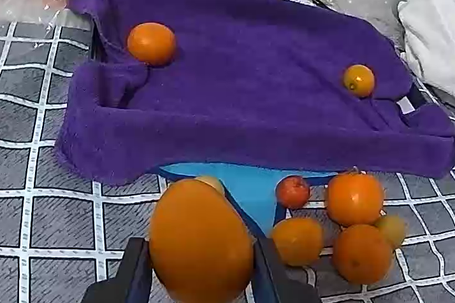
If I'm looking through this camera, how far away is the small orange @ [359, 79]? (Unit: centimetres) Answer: Around 35.9 centimeters
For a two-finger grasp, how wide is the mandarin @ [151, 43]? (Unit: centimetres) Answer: Around 4.1 centimeters
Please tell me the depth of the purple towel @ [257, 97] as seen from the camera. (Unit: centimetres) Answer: Around 33.2 centimeters
